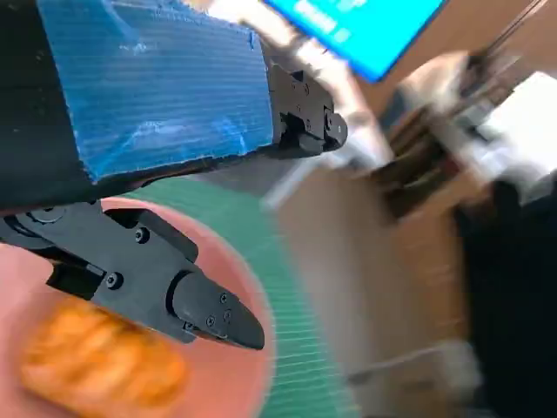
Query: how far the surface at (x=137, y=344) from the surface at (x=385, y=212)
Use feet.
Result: 9.7
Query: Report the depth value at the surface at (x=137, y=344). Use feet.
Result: 0.8
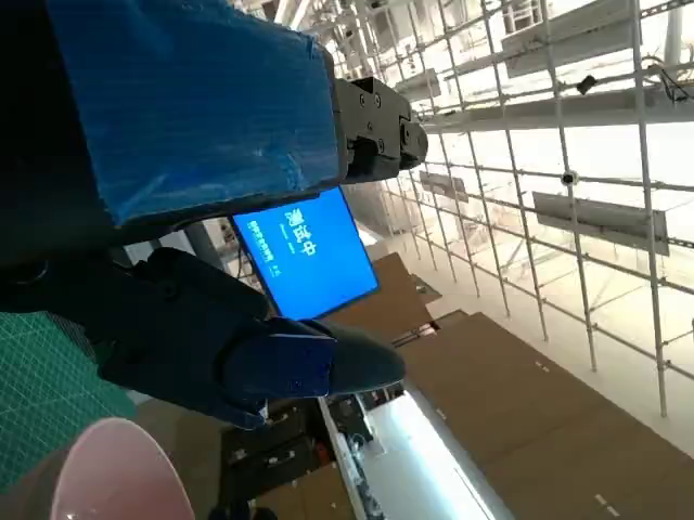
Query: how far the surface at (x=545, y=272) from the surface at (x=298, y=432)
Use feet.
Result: 8.4
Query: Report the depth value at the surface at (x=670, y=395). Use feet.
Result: 8.7
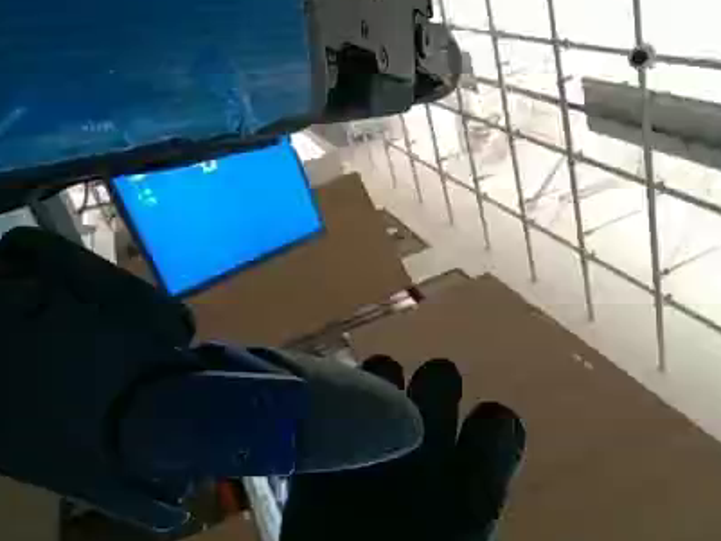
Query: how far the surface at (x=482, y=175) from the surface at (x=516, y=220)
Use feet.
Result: 1.5
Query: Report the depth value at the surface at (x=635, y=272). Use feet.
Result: 12.3
